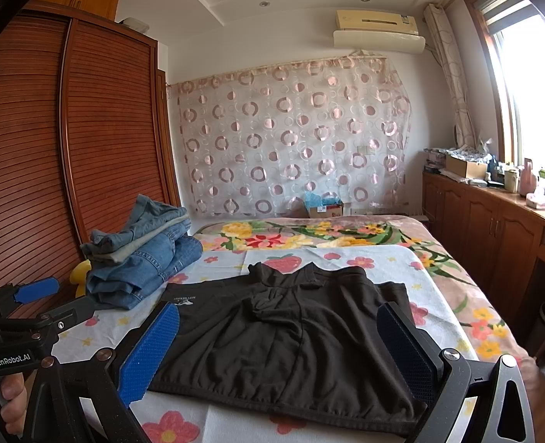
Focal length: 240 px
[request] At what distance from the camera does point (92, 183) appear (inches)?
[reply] Around 32.4 inches
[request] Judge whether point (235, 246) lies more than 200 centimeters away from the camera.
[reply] No
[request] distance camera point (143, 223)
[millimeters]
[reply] Around 417 millimeters
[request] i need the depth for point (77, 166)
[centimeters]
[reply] Around 73.7 centimeters
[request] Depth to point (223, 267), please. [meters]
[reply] Around 0.493 meters
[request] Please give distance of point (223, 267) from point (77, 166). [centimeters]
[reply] Around 82.3 centimeters
